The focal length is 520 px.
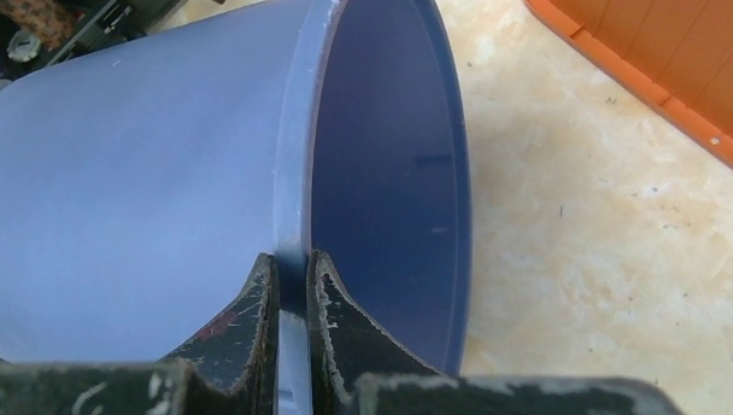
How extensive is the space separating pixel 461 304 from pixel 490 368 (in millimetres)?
72

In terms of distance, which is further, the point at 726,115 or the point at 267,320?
the point at 726,115

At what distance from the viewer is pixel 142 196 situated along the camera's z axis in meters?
0.169

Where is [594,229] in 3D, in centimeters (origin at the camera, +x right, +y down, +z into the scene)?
(14.6, 1.4, 35.2)

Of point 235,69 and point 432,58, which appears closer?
point 235,69

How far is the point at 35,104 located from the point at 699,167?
37.5cm

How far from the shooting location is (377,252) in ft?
0.965

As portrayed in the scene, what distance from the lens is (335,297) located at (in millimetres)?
105

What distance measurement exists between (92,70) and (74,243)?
0.079 metres

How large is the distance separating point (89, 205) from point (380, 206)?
0.518ft

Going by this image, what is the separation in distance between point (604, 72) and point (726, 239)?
13.0 cm

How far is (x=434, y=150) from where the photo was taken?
299 millimetres

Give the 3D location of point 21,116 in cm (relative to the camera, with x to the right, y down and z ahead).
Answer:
(-15.0, -3.9, 20.9)

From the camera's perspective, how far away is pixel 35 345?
19.8cm

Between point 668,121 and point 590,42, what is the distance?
0.075 meters

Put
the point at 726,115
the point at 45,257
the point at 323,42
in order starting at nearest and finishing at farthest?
1. the point at 323,42
2. the point at 45,257
3. the point at 726,115

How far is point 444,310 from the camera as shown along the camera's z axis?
0.297m

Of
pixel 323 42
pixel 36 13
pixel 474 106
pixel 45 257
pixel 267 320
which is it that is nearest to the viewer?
pixel 267 320

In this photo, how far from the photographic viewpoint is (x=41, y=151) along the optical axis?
194 millimetres

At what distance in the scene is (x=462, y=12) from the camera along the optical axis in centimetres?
41.7

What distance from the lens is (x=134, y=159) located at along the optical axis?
174 mm

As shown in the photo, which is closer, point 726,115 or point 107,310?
point 107,310

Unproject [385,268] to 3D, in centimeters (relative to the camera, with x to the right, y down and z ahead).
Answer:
(0.9, 3.4, 29.4)
